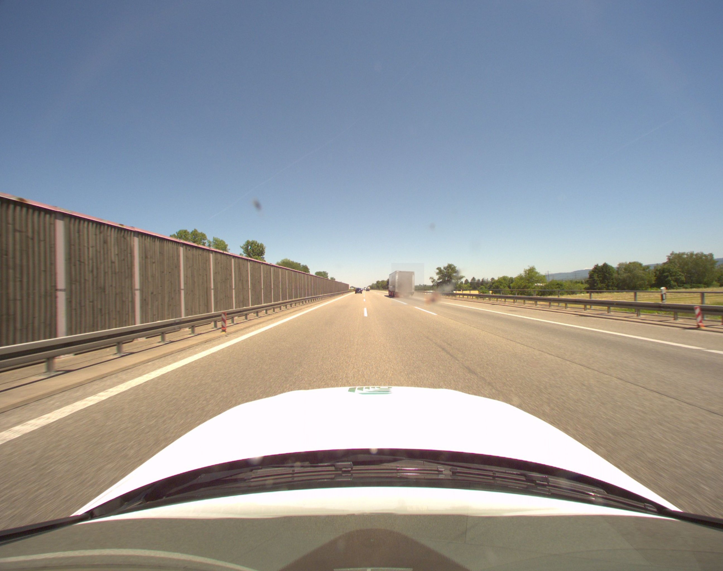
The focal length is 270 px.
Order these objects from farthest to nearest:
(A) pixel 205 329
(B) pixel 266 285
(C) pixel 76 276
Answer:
(B) pixel 266 285
(A) pixel 205 329
(C) pixel 76 276

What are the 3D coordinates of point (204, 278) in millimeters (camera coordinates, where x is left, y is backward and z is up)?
(6923, -11556, 245)

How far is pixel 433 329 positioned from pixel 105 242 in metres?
9.85

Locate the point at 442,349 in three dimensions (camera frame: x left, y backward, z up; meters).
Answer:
(-1.79, -6.37, -1.52)

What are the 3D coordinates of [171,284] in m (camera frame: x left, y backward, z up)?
(6.95, -9.66, -0.01)

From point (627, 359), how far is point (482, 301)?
20.0 m

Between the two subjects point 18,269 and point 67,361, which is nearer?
point 18,269

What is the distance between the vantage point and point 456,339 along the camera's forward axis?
24.6 feet

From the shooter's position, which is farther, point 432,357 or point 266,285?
point 266,285

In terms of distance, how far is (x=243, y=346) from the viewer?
7.08m

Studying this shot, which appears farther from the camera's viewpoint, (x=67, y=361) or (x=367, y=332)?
(x=367, y=332)

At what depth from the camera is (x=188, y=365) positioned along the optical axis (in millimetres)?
5549

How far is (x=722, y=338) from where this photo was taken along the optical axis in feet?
23.8

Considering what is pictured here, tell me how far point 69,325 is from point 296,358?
531cm

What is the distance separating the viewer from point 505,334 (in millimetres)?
8307

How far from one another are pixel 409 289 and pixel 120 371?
33.5 metres

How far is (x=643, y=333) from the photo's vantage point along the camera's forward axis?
8244mm

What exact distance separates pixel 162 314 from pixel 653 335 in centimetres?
1522

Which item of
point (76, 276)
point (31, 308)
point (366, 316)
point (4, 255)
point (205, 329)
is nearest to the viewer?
point (4, 255)

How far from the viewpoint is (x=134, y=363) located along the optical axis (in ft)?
17.9

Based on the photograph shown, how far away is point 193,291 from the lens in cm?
1077

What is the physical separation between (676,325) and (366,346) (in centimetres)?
1086

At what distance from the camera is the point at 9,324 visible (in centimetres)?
513
